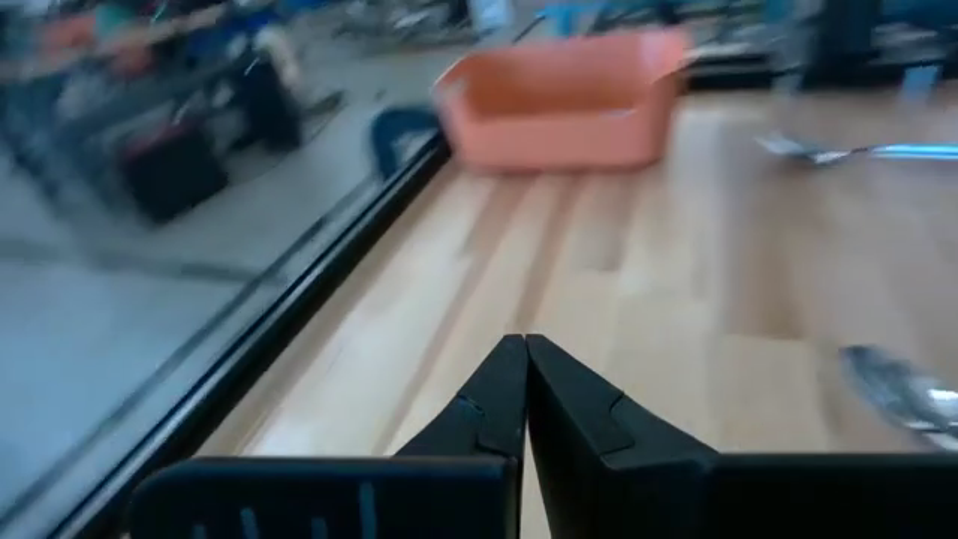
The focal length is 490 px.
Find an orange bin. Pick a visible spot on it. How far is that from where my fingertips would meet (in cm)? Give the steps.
Where the fingertips would meet: at (527, 358), depth ≈ 11.0 cm
Orange bin: at (517, 126), depth ≈ 39.4 cm
Forward = object depth - fingertip depth = 39.4 - 11.0 = 28.4 cm
Right of the fingertips ≈ 1.8 cm
Down from the fingertips ≈ -13.9 cm
Distance = √(forward² + right² + down²) = √(28.4² + 1.8² + (-13.9)²) = 31.7 cm
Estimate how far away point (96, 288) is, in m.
2.191
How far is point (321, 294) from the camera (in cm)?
32.4
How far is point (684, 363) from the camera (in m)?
0.235
